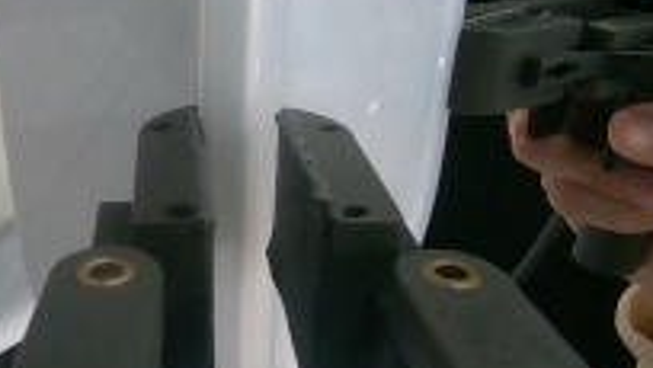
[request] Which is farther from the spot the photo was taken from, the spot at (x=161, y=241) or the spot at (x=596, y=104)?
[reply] The spot at (x=596, y=104)
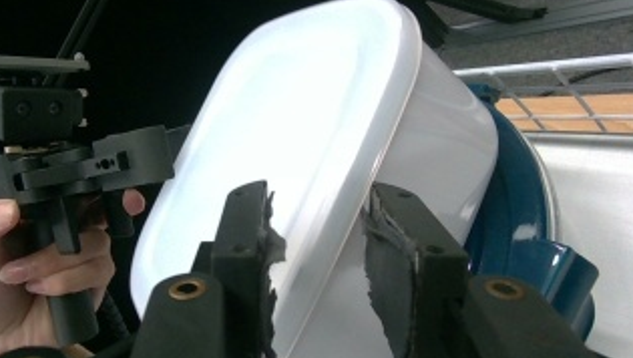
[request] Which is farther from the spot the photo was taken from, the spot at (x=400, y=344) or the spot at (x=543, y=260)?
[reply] The spot at (x=543, y=260)
